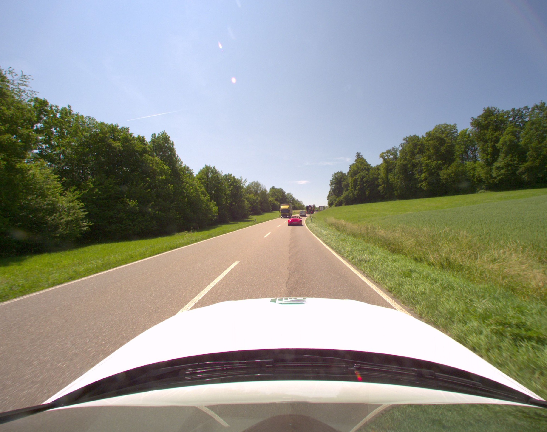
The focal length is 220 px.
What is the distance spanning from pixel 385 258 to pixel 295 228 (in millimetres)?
17409

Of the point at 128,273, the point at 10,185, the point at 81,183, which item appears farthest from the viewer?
the point at 81,183

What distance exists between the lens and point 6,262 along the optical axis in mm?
16988

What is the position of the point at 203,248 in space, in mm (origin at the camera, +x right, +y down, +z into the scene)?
(-3302, 1516, 10869)

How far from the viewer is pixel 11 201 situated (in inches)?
812

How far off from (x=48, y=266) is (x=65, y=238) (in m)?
12.8

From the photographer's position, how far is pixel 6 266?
15366 millimetres

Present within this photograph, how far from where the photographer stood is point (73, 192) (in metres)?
30.1

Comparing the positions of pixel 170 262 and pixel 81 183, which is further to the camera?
pixel 81 183

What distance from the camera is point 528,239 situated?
10577 mm

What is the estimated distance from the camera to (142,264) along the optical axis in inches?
296

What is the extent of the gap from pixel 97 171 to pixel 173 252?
31839 millimetres

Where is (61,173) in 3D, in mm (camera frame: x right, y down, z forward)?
(-29962, -5961, 33259)

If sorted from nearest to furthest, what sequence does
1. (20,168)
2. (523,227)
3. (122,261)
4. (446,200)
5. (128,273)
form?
(128,273) → (122,261) → (523,227) → (20,168) → (446,200)

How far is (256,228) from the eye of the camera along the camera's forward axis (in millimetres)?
24639

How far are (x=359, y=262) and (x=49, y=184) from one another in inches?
1214

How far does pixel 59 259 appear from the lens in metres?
17.1

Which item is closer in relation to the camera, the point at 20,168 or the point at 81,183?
the point at 20,168

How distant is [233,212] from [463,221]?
61.5 meters

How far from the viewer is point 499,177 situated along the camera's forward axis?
7384cm

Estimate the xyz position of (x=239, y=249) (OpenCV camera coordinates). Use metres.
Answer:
(-1.53, 1.49, 10.33)

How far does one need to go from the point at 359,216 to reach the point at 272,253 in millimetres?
45162

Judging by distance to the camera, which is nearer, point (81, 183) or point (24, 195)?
point (24, 195)
